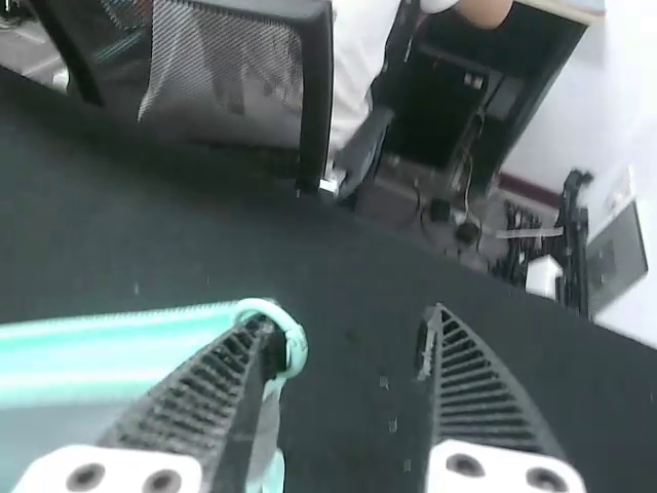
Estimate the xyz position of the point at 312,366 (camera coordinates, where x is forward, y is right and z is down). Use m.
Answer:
(0.377, -0.008, 0.102)

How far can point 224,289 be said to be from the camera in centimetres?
41.2

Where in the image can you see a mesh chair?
[236,72]

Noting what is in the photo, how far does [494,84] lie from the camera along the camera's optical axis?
43.44 inches

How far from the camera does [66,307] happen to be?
14.92 inches

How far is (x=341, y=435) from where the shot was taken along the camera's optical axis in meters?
0.344

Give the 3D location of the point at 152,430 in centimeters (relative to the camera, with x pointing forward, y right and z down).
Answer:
(7.9, -2.9, 3.2)

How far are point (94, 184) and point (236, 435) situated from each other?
1.483 ft

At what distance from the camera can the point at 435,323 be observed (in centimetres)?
13.0

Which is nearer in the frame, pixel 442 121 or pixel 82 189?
pixel 82 189

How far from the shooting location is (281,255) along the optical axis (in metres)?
0.447

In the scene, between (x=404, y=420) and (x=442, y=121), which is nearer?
(x=404, y=420)

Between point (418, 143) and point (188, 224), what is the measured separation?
93.5 cm

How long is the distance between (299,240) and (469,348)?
1.158 feet

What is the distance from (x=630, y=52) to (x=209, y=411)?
1279 millimetres

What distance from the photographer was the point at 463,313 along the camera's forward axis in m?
0.432

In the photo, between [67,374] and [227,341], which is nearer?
[227,341]

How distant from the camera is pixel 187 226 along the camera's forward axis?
1.488ft
